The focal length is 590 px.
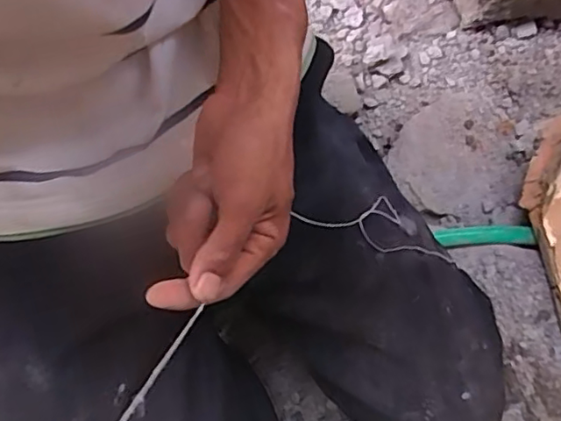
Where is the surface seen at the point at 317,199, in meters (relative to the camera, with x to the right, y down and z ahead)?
(0.029, -0.009, 0.468)

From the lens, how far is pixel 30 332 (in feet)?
1.405

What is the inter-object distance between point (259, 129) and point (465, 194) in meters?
0.475

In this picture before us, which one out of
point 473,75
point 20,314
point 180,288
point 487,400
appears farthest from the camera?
point 473,75

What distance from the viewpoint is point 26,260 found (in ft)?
1.435

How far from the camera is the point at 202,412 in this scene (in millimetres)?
469

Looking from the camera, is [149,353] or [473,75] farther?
[473,75]

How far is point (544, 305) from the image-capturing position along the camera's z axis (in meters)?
0.662

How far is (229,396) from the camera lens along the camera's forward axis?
48.9cm

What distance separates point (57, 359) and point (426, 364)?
26.7 cm

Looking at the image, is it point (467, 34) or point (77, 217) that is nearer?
point (77, 217)

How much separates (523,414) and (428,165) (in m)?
0.315

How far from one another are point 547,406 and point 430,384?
0.852 ft

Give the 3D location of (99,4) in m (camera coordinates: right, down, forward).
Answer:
(-0.103, -0.117, 0.334)

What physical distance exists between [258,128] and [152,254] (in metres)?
0.163

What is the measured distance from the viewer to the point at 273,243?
0.366 m

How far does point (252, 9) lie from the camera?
14.94 inches

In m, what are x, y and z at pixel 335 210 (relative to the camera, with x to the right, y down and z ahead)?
(0.043, -0.001, 0.467)

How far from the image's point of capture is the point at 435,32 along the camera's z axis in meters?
0.826

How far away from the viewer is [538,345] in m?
0.649

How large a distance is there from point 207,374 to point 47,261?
15.2 centimetres

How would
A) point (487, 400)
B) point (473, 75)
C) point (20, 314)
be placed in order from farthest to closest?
point (473, 75) → point (487, 400) → point (20, 314)

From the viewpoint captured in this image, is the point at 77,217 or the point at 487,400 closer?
the point at 77,217
